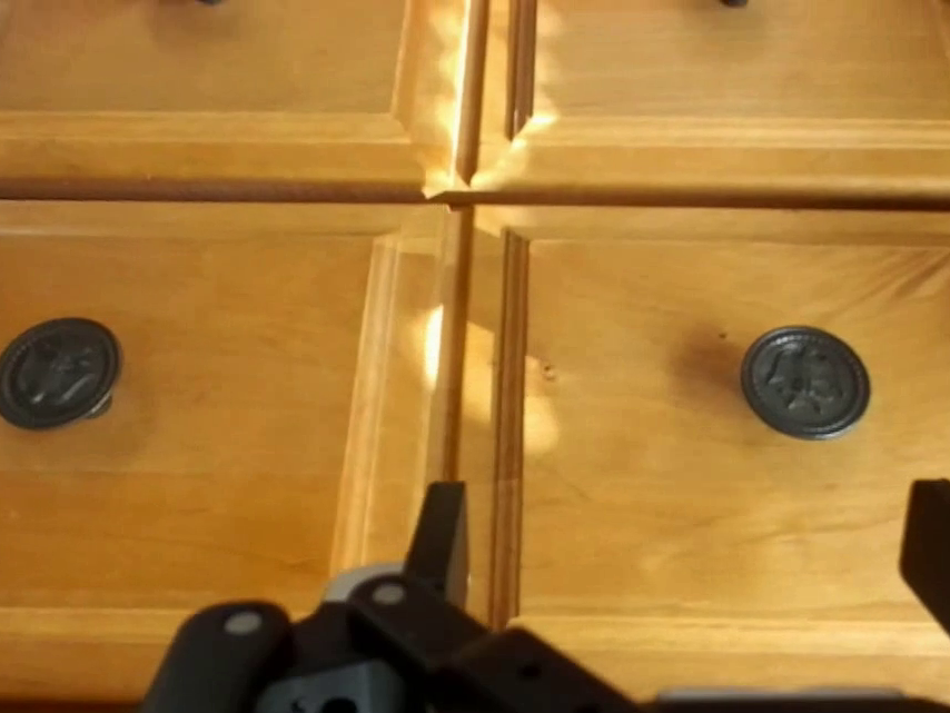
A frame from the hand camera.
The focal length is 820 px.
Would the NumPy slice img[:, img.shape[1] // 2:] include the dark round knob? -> yes
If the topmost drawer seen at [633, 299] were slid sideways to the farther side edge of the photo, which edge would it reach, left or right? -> left
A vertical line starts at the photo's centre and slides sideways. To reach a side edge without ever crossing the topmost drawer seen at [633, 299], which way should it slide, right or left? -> left
